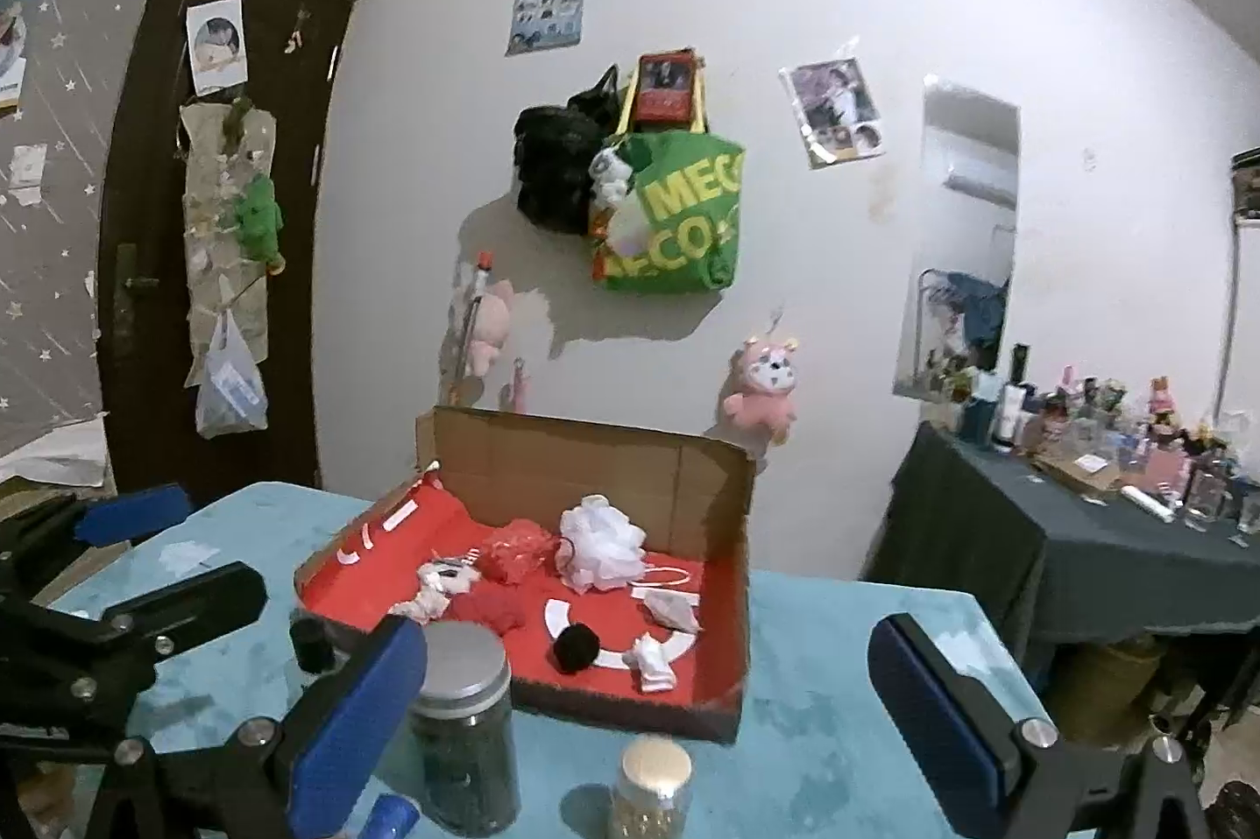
Input: I'd like the distance from the camera to the dark-clothed side table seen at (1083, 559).
1. 111.1 centimetres
2. 63.8 centimetres
3. 36.7 centimetres
Output: 2
Input: Teleop here, how wide is the puff so I can set the jaws?
1. 34.5 centimetres
2. 8.3 centimetres
3. 21.4 centimetres
4. 13.3 centimetres
Output: 2
Input: camera to the box distance pls
1. 17.6 centimetres
2. 31.4 centimetres
3. 55.9 centimetres
Output: 3
